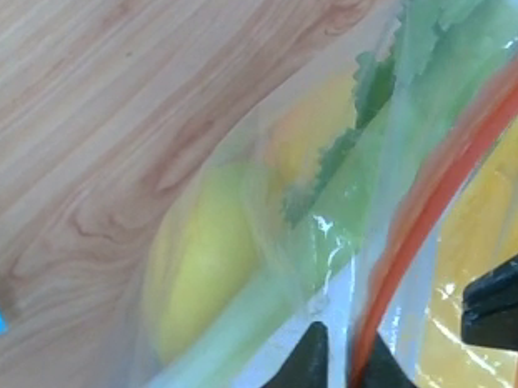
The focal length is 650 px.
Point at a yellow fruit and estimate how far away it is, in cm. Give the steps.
Pixel: (204, 252)
Edges: (143, 322), (268, 172)
Size in the image = sqrt((268 - 143)**2 + (322 - 172)**2) = 195 px
True size ~ 10.1 cm
Depth = focal length * true size / size in the image = 650 * 10.1 / 195 = 33.7 cm
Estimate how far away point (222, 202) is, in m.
0.335
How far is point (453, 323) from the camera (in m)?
0.354
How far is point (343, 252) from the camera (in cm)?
33.9
